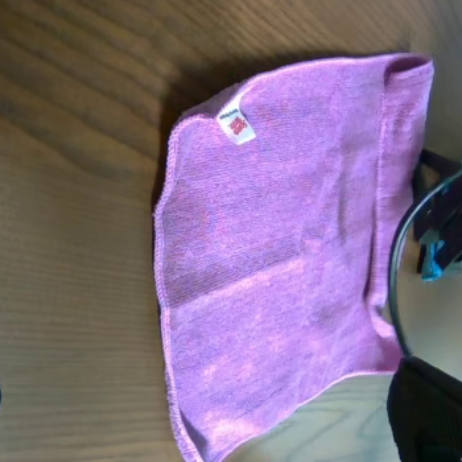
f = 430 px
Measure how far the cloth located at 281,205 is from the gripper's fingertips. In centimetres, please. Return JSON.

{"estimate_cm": 21.9}

